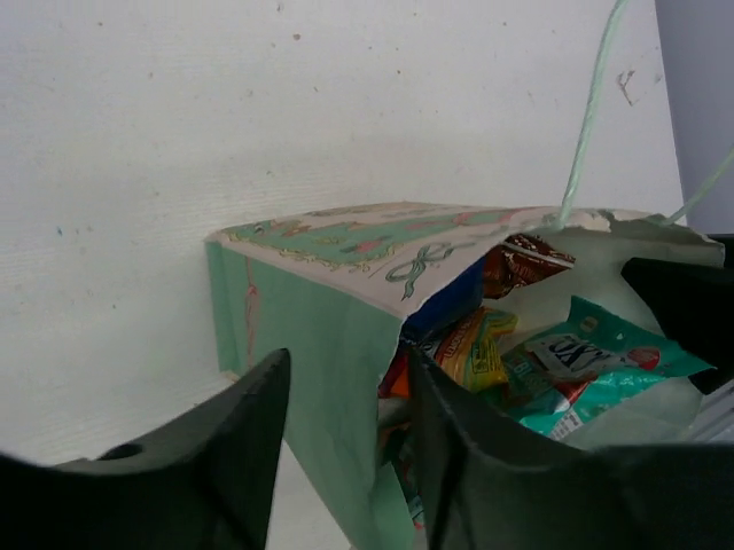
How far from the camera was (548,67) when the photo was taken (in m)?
0.52

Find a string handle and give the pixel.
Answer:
(591, 103)

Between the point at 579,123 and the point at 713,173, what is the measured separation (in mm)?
242

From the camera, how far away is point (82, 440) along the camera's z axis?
0.32 metres

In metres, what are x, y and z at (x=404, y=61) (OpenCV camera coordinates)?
(0.029, -0.214, 0.437)

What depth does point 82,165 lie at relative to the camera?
1.044ft

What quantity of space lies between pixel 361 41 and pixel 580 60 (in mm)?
299

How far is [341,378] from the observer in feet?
0.52

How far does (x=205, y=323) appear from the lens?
0.35 metres

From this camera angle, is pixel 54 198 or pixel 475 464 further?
pixel 54 198

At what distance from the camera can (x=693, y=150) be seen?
65.1 centimetres

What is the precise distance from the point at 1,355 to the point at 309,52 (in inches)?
13.09

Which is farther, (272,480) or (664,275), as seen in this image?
(664,275)

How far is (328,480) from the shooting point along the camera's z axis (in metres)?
0.18

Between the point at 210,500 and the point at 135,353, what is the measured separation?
11.75 inches

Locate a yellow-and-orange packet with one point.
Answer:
(476,344)

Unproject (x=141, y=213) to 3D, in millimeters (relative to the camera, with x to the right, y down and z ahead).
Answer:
(-175, -49, 334)

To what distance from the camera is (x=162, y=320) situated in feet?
1.11
